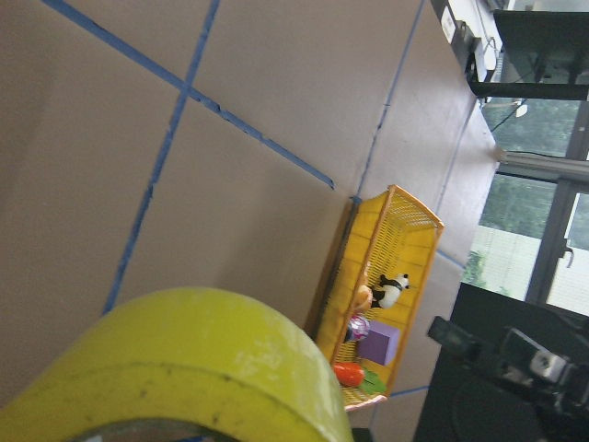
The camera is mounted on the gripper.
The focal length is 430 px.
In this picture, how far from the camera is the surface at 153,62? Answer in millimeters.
About 404 millimeters.

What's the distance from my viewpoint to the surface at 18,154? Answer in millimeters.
About 335 millimeters.

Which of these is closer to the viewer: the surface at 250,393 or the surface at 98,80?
The surface at 250,393.

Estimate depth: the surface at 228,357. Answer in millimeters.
About 96 millimeters.

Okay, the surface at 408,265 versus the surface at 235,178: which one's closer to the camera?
The surface at 235,178.

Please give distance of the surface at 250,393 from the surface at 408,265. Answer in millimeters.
About 884 millimeters.

